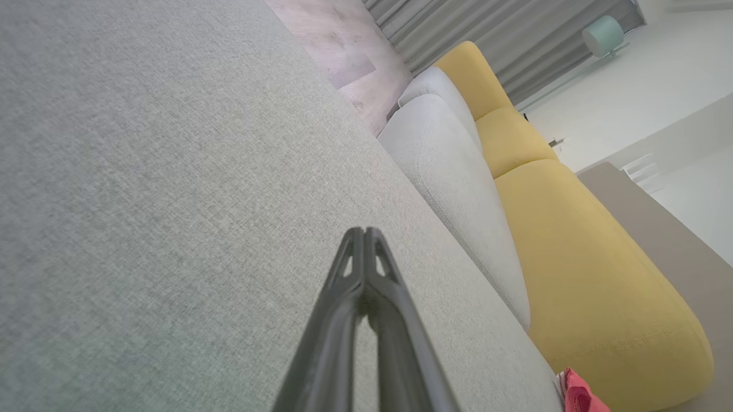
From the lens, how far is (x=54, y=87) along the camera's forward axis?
12.7 centimetres

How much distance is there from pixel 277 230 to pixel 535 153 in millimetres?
1763

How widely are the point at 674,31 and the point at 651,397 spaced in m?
3.03

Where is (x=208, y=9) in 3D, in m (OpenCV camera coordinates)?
(-0.132, -0.166, 0.251)

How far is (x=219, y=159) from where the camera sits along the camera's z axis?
0.18 m

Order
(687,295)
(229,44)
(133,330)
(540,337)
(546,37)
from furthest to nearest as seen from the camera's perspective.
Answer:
(546,37) → (687,295) → (540,337) → (229,44) → (133,330)

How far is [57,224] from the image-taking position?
10.7 centimetres

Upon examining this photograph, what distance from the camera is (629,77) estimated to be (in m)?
2.22

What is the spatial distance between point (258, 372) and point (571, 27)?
12.930 feet

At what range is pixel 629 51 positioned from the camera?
258.3cm

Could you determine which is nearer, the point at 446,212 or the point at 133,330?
the point at 133,330

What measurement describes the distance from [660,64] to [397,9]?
2332mm

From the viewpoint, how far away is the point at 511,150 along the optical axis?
1.77 metres

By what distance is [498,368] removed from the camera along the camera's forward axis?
32.5cm

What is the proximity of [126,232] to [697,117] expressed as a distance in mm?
2289

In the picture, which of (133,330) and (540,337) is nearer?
(133,330)

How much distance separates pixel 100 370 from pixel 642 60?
332.9 centimetres

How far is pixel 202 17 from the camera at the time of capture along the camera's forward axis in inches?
9.31

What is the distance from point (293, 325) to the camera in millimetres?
162

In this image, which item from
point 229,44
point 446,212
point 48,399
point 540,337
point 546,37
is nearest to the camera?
point 48,399

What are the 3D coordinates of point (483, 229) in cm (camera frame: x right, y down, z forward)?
(28.3, 5.7, 73.7)

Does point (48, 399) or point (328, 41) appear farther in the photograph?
point (328, 41)

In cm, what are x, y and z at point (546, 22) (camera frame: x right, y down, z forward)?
(177.0, -181.3, 298.0)
